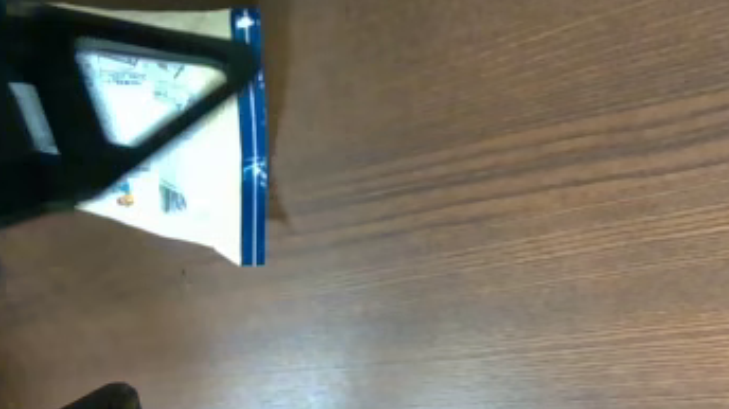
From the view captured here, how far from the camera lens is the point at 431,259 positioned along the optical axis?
341mm

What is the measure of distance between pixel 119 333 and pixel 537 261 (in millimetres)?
316

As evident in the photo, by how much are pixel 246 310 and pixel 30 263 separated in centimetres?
20.4

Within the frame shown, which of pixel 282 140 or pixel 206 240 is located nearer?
pixel 282 140

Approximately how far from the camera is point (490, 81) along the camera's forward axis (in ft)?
0.976

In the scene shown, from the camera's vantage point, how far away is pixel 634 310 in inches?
11.34

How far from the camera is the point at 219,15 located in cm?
37.0

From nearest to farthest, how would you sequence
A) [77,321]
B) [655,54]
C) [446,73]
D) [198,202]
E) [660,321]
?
[655,54] → [660,321] → [446,73] → [198,202] → [77,321]

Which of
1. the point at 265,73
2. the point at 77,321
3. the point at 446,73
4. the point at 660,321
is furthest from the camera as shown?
the point at 77,321

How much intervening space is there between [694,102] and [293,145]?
0.667 feet

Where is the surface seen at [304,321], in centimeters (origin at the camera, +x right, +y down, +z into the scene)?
(-3.2, 6.5, 40.2)

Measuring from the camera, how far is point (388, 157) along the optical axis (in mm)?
339

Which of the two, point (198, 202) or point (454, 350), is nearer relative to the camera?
point (454, 350)

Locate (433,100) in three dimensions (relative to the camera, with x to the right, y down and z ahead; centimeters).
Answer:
(3.3, -4.8, 31.6)

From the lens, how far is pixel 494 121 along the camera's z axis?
30.2 centimetres

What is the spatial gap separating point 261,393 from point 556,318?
0.205m

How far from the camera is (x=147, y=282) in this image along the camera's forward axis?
47.0cm

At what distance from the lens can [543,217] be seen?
11.85 inches

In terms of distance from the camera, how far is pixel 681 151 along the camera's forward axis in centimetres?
25.9

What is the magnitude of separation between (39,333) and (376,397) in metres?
0.299

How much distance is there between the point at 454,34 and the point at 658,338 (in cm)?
16.1

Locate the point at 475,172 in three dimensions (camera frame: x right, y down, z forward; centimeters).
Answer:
(5.2, -1.5, 31.4)

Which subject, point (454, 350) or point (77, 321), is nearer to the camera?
point (454, 350)
